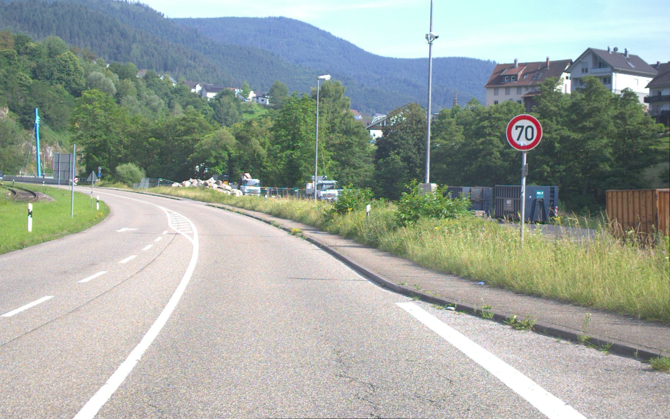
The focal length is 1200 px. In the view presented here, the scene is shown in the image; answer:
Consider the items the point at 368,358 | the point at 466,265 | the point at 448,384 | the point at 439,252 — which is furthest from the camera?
the point at 439,252

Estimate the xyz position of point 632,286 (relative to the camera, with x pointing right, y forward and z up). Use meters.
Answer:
(3.91, 15.61, -1.06)

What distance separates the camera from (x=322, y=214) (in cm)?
5366

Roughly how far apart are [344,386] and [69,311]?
7.67m

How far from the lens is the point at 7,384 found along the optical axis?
1020 cm

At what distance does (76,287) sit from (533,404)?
13529mm

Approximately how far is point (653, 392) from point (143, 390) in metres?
4.15

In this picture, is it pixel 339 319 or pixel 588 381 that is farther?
pixel 339 319

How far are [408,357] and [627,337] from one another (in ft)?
8.05

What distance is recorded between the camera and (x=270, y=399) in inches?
369

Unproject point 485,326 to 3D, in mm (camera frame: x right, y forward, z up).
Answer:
(1853, 14510, -1468)

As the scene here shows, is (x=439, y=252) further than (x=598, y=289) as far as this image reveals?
Yes

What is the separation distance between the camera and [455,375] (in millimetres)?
10605

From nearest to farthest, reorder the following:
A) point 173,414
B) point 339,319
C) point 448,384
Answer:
point 173,414, point 448,384, point 339,319

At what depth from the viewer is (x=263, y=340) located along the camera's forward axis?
13.2m

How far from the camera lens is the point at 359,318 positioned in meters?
15.7

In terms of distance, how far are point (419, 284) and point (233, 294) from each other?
315 centimetres

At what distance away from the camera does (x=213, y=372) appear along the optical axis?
10.9m

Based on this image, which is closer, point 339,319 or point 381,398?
point 381,398

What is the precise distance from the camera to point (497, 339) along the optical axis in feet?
43.2

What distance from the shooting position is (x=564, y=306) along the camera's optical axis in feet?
52.3

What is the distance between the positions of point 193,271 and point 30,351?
43.1ft

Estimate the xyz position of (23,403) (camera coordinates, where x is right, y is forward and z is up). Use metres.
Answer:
(-2.39, 9.22, -1.52)
